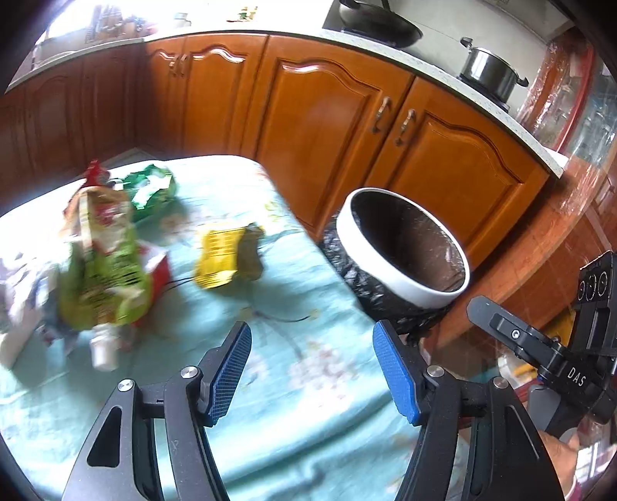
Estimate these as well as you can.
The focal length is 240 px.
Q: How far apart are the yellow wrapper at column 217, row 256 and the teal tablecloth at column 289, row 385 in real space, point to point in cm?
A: 11.2 cm
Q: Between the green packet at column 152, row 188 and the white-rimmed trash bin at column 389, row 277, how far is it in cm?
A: 27.8 cm
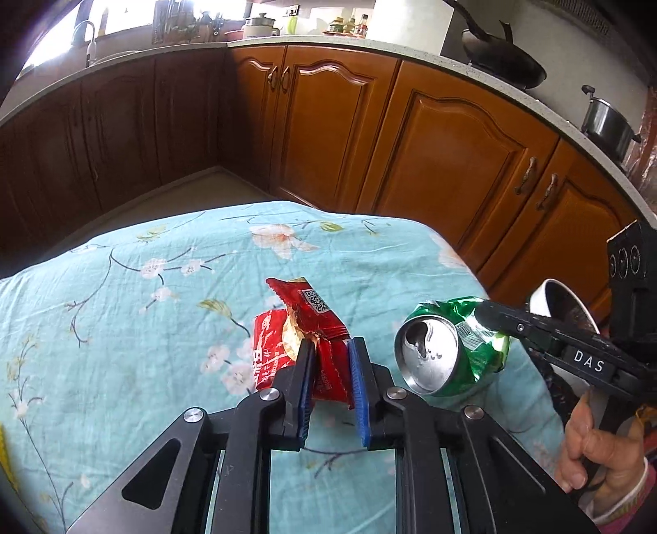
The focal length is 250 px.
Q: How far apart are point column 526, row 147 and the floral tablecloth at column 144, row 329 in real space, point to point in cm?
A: 73.1 cm
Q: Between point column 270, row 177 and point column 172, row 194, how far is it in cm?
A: 51.0 cm
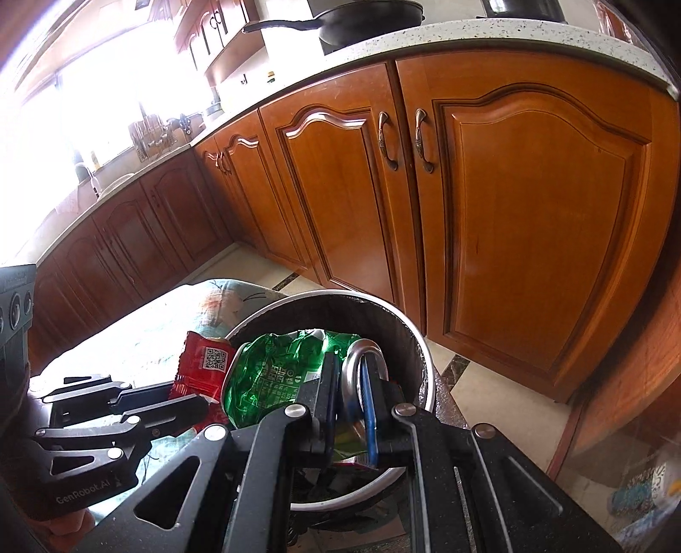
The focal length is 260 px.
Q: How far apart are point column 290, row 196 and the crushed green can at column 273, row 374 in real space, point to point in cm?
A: 75.2 cm
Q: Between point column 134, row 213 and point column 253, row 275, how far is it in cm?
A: 83.3 cm
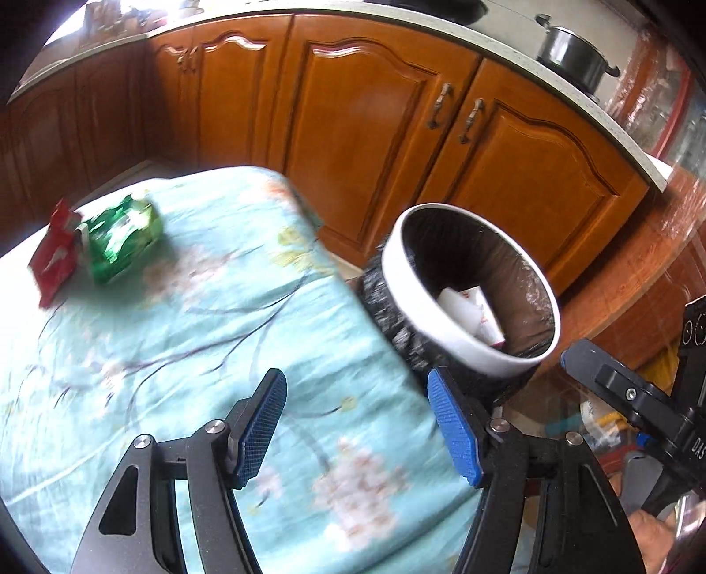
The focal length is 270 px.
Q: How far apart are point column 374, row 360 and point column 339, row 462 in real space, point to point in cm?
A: 6.9 cm
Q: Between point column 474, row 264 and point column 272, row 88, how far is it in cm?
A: 68.3 cm
